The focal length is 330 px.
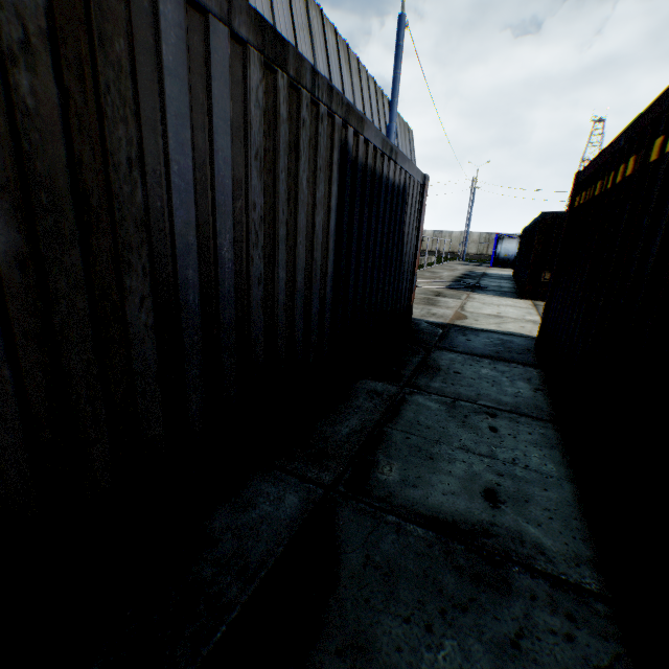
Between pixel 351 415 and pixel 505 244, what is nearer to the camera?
pixel 351 415

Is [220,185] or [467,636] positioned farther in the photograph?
[220,185]

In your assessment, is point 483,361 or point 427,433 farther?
point 483,361

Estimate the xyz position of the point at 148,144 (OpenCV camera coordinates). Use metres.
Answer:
(-0.87, -0.89, 1.57)

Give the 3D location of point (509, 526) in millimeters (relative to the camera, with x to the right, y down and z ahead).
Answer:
(1150, 1260, 2197)

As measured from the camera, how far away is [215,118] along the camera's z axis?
1865 millimetres

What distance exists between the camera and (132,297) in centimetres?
161

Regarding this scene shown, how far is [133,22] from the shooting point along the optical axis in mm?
1426

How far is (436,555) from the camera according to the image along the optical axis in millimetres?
1961

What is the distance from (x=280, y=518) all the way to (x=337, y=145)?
3.15m

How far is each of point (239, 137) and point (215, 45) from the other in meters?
0.43

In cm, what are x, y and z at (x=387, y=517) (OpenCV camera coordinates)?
(35, 121, 221)

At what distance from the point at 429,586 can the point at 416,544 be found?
0.85ft

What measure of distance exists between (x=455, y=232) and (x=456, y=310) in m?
41.0

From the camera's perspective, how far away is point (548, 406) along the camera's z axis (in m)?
3.93

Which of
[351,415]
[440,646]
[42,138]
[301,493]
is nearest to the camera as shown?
[42,138]

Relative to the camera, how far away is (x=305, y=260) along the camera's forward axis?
3.04 m

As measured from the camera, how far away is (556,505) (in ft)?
7.88

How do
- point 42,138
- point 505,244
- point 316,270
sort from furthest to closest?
point 505,244, point 316,270, point 42,138

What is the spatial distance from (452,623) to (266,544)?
3.43 ft

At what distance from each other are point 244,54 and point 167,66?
0.63 metres

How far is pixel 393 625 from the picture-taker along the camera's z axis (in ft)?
5.22

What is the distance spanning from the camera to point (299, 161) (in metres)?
2.65
